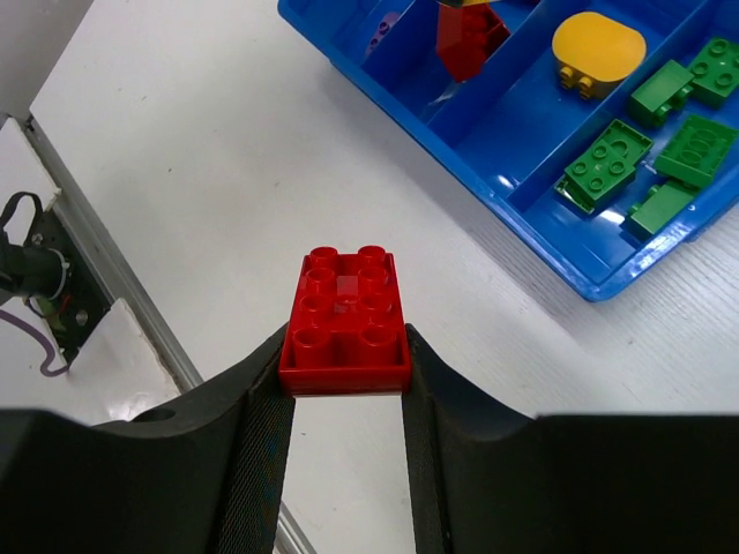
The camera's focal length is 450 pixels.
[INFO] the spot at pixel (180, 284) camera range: 50 centimeters
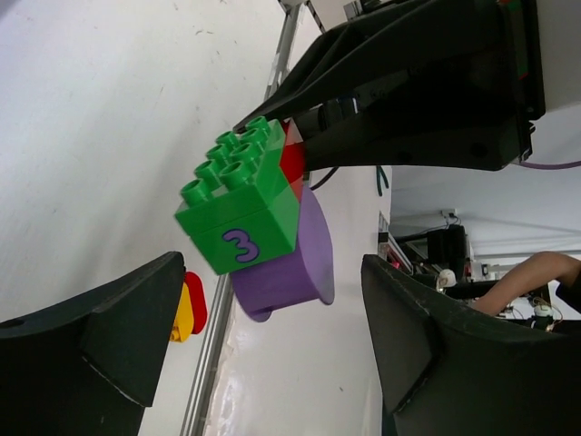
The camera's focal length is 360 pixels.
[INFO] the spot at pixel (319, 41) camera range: 20 centimeters
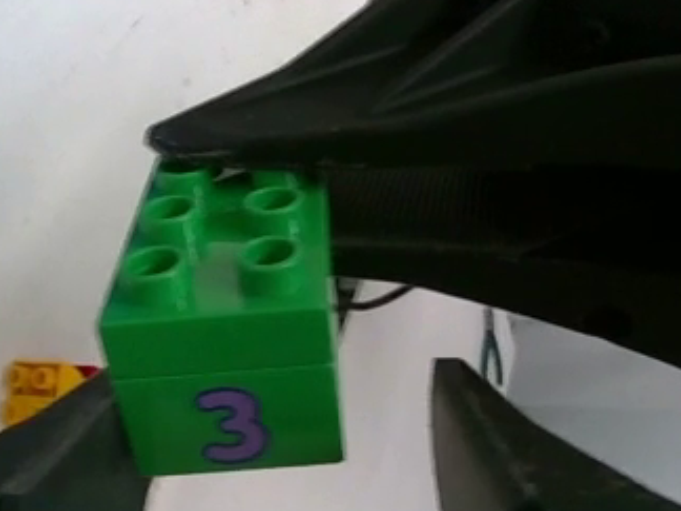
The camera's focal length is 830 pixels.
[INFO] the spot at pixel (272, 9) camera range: 61 centimeters
